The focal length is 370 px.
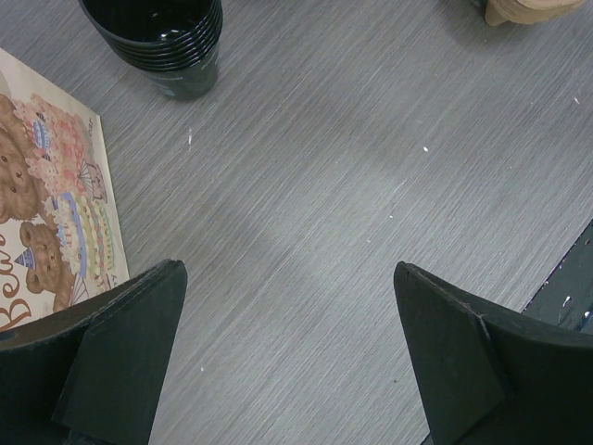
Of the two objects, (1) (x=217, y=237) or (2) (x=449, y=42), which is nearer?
(1) (x=217, y=237)

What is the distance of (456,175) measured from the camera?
382 millimetres

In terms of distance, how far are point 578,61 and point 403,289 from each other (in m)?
0.433

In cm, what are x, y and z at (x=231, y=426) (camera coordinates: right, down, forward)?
(-6.3, 19.4, 34.6)

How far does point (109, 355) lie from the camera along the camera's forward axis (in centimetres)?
8.9

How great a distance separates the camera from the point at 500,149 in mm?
388

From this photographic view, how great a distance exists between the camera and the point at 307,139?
1.207ft

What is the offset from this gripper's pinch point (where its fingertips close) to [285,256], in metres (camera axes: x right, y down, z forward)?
(-0.008, 0.013, 0.210)

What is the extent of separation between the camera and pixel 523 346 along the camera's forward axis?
0.222ft

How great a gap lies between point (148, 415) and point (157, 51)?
23.1cm

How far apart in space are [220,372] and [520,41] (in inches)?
18.60

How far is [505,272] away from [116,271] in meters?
0.384

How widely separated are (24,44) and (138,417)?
0.395m

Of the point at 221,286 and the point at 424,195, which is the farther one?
the point at 424,195

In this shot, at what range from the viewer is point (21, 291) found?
19.6cm

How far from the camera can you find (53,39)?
0.348 metres

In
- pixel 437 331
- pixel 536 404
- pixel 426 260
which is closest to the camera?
pixel 536 404

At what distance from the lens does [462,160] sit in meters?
0.383

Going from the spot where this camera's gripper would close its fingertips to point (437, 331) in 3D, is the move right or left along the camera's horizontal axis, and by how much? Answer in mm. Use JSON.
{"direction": "right", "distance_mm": 45}

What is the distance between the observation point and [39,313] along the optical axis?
206 mm

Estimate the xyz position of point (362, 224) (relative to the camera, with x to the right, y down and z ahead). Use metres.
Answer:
(0.066, 0.000, 0.369)

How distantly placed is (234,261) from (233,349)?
3.33 inches

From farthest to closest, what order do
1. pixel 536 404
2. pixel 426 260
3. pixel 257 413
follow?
pixel 426 260
pixel 257 413
pixel 536 404

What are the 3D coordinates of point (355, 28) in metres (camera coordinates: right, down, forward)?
(0.061, -0.206, 0.380)

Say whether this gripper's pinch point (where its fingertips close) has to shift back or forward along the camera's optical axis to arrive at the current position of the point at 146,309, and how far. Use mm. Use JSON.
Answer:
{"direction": "back", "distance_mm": 39}

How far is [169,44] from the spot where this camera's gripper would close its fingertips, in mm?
192

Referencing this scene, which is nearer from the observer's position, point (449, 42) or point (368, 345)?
point (368, 345)
